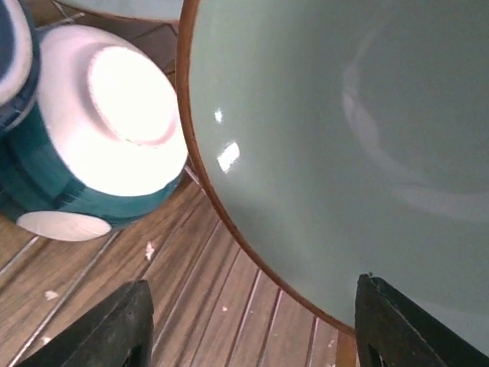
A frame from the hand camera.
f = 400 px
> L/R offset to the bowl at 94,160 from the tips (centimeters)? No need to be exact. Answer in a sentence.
I need to move sideways to line up with the bowl at 94,160, and the move is 7cm to the left.
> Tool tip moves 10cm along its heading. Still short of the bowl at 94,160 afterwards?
no
